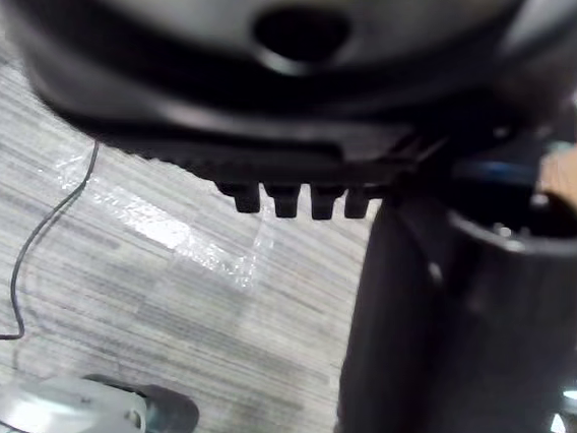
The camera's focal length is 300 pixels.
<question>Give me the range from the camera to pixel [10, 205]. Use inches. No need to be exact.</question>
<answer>Approximately 20 in</answer>
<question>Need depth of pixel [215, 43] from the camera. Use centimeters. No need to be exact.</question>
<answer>Approximately 5 cm</answer>
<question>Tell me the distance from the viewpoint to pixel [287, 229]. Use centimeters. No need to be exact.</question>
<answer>Approximately 77 cm</answer>
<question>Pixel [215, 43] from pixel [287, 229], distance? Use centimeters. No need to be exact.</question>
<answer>Approximately 72 cm</answer>
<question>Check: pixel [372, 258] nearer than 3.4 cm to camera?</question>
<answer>No</answer>
